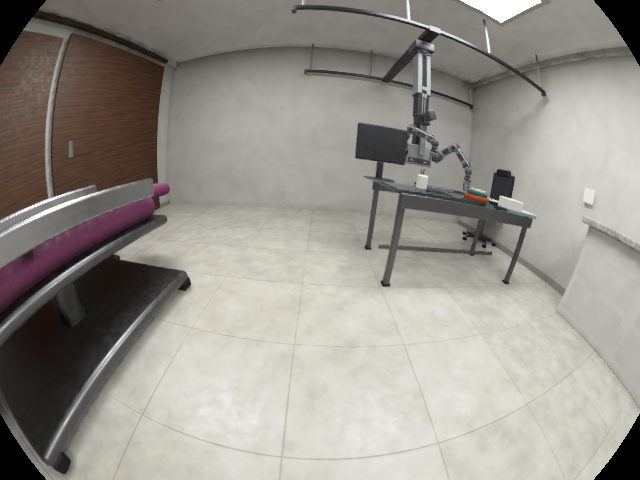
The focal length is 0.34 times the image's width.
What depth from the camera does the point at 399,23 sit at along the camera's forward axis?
68.58 inches

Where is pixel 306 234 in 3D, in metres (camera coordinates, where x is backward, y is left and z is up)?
(-2.615, 0.161, 0.066)

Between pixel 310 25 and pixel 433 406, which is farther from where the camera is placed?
pixel 310 25

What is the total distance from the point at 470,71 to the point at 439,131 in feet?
4.61

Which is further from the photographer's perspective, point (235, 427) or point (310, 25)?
point (310, 25)

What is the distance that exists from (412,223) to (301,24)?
3.66m

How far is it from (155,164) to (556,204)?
20.060 feet

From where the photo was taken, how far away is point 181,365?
787mm

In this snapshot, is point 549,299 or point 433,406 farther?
point 549,299

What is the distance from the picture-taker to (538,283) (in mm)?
1656

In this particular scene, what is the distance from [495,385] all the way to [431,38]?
289.7 centimetres

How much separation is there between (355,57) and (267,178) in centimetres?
270.5

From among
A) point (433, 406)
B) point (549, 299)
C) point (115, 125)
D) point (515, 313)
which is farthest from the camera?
point (115, 125)

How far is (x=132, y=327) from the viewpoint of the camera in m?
0.78

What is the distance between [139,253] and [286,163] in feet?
8.73

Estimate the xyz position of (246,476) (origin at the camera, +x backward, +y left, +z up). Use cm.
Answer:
(-39.1, 24.6, -79.0)

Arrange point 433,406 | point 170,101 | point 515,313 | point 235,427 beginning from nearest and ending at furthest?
point 235,427
point 433,406
point 515,313
point 170,101

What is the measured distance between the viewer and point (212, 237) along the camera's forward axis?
90.78 inches

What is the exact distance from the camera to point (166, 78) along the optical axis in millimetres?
2643

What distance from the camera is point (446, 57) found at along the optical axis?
2.27 metres

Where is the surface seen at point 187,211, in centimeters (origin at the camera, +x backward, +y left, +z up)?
(-328.9, 228.5, 49.1)

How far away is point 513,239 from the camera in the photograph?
7.775ft

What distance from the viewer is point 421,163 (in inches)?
78.10
